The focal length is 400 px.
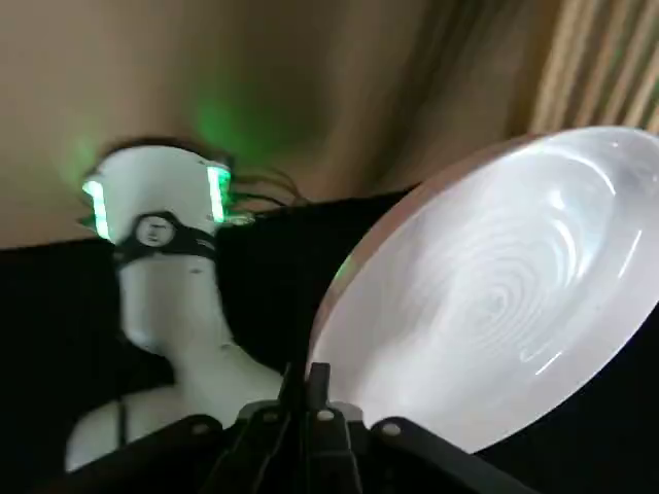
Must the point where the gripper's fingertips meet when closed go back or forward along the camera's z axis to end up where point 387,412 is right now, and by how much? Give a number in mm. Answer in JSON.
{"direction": "forward", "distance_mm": 41}

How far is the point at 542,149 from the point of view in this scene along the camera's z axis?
0.140m

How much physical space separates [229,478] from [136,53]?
400mm

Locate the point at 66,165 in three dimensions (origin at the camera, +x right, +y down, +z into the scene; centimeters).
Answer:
(-31.8, -10.5, 47.5)

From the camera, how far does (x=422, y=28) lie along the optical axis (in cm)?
42.1

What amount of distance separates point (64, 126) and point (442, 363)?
44.8 centimetres

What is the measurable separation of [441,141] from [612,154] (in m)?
0.510

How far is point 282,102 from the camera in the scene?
1.553 feet

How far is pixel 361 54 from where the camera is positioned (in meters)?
0.434

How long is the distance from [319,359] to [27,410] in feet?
1.750

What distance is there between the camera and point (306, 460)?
9.4cm

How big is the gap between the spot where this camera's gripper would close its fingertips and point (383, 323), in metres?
0.040

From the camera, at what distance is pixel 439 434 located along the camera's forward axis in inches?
8.73

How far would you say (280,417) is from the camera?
0.111 m

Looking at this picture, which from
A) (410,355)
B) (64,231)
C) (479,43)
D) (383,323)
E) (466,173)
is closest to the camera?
(466,173)

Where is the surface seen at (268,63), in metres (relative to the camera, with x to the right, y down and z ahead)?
(-0.066, -0.198, 0.416)

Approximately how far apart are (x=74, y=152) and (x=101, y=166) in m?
0.032

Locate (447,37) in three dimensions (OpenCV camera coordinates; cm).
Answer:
(12.9, -23.8, 43.9)

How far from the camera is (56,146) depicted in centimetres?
44.6

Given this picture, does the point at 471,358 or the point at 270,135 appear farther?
the point at 270,135

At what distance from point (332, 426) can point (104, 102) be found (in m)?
0.432

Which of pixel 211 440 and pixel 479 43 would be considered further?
pixel 479 43

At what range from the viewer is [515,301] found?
7.96 inches

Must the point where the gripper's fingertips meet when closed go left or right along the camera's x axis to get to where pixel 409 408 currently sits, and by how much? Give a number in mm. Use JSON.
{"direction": "right", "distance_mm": 48}

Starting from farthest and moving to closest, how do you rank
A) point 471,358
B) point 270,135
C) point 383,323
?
point 270,135, point 471,358, point 383,323

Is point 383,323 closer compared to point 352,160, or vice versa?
point 383,323

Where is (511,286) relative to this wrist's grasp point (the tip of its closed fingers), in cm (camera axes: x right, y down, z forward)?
(9.7, -3.4, 4.0)
